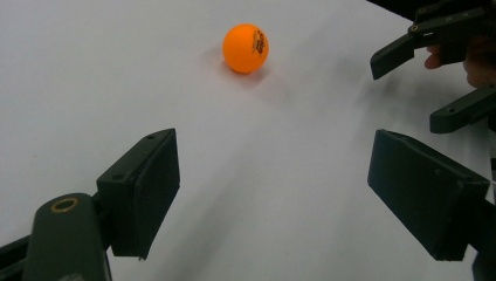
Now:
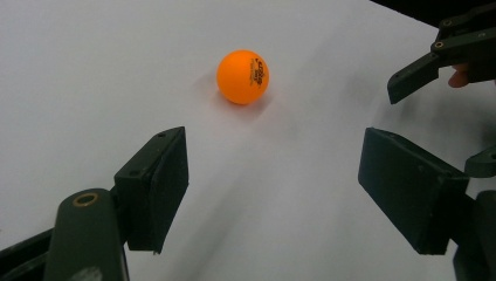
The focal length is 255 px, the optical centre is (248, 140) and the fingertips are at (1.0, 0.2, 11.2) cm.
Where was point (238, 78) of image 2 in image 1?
[242, 48]
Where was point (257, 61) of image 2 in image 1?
[259, 33]
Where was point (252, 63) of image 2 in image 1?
[254, 34]
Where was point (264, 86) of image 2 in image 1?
[265, 55]
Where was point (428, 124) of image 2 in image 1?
[407, 102]
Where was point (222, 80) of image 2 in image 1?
[228, 50]
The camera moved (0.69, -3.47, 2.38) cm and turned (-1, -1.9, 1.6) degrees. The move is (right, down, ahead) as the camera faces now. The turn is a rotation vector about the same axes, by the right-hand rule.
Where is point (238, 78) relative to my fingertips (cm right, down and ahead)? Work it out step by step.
Same point in image 1: (242, 48)
Lens distortion: small
With the camera's turn undone = (242, 48) rotated by (1, 1.9, -1.6) degrees = (248, 43)
Parallax in y = 43 - 78 = -35 px
Pixels from centre = 43 - 140 = -97 px
Depth = (focal length * move down - pixels from centre * move ahead) / parallax = (255 * (-3.47) - (-97) * 2.38) / (-35) = (-884.85 - (-230.86)) / (-35) = -653.99 / (-35) = 18.7 cm
Right of the camera = (x - centre x) * depth / focal length = (238 - 248) * 18.7 / 255 = -0.7 cm
Down from the camera = (y - centre y) * depth / focal length = (78 - 140) * 18.7 / 255 = -4.5 cm
Offset = (right, down, depth) - fingertips = (-0.7, -4.5, 18.7) - (1.0, 0.2, 11.2) = (-1.7, -4.7, 7.5) cm
Is that point where the fingertips would close? no
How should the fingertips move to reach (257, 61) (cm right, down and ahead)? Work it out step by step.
Same point in image 1: (259, 33)
Lens distortion: small
With the camera's turn undone = (259, 33) rotated by (1, 1.9, -1.6) degrees = (265, 27)
Parallax in y = 27 - 61 = -34 px
Pixels from centre = 27 - 140 = -113 px
Depth = (focal length * move down - pixels from centre * move ahead) / parallax = (255 * (-3.47) - (-113) * 2.38) / (-34) = (-884.85 - (-268.94)) / (-34) = -615.91 / (-34) = 18.1 cm
Right of the camera = (x - centre x) * depth / focal length = (257 - 248) * 18.1 / 255 = 0.6 cm
Down from the camera = (y - centre y) * depth / focal length = (61 - 140) * 18.1 / 255 = -5.6 cm
Offset = (right, down, depth) - fingertips = (0.6, -5.6, 18.1) - (1.0, 0.2, 11.2) = (-0.4, -5.8, 6.9) cm
Is that point where the fingertips would close? no
